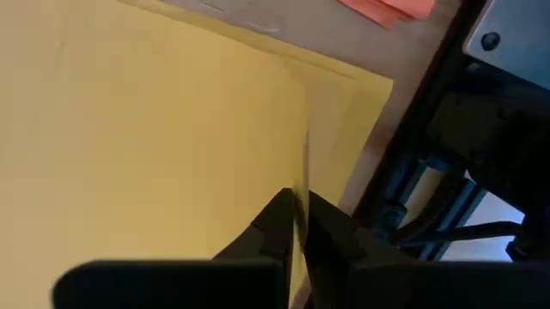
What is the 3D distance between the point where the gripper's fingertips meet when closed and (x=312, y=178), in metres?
0.08

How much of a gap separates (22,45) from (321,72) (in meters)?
0.15

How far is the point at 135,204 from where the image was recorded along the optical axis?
181mm

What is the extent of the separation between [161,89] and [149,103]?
0.01 m

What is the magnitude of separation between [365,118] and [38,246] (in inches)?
9.32

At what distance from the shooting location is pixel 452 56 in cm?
14.9

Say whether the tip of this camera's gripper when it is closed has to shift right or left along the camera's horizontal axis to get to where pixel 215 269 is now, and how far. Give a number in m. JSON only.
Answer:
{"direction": "left", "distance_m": 0.018}

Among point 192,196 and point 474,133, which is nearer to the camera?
point 474,133

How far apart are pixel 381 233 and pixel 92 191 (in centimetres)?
19.3

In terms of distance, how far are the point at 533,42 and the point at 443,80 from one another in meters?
0.05

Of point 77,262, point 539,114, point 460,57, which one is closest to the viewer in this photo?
point 539,114

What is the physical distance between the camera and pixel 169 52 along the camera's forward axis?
146 millimetres

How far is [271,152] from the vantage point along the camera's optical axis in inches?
6.82

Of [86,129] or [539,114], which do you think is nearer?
[539,114]

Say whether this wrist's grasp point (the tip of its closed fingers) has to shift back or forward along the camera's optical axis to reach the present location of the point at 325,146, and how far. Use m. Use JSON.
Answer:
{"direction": "forward", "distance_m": 0.067}

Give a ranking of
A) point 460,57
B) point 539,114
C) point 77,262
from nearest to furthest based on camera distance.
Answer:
1. point 539,114
2. point 460,57
3. point 77,262

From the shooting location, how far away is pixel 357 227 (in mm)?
71

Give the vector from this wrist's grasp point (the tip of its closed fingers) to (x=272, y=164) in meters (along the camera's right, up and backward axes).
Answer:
(-0.012, 0.013, -0.068)

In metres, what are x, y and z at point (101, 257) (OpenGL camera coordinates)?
(-0.124, -0.073, -0.198)

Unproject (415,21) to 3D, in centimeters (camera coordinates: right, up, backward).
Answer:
(7.6, 7.3, -15.0)

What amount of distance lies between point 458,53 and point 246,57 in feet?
0.37

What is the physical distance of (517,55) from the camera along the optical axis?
147 millimetres

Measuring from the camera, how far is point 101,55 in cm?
14.3

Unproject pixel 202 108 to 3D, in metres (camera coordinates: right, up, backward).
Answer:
(-0.042, 0.027, -0.160)

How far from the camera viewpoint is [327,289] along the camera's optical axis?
7.8 centimetres

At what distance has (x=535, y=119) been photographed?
0.357 ft

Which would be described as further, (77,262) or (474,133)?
(77,262)
